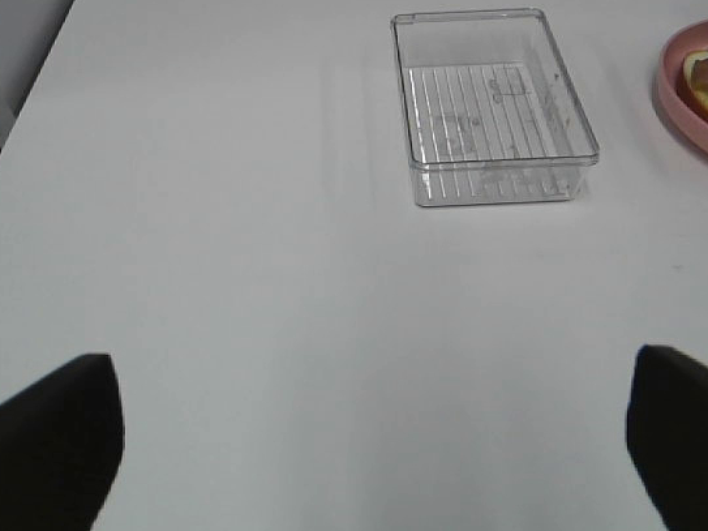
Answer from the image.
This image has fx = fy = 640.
(1) Is the spot at (101, 377) further back in the scene than the spot at (142, 252)?
(a) Yes (b) No
Solution: b
(2) I need to know: is the spot at (693, 72) over 40 centimeters from the camera?
(a) Yes (b) No
Solution: a
(3) Depth to the spot at (483, 67), please.
(a) 28.8 centimeters (b) 58.1 centimeters
Solution: b
(4) Now determine: the spot at (5, 153) or the spot at (155, 384), which is farther from the camera?
(a) the spot at (5, 153) (b) the spot at (155, 384)
Solution: a
(5) What's the camera's distance to the spot at (312, 461)?
(a) 12.4 centimeters (b) 36.5 centimeters (c) 7.2 centimeters (d) 21.2 centimeters
Solution: b
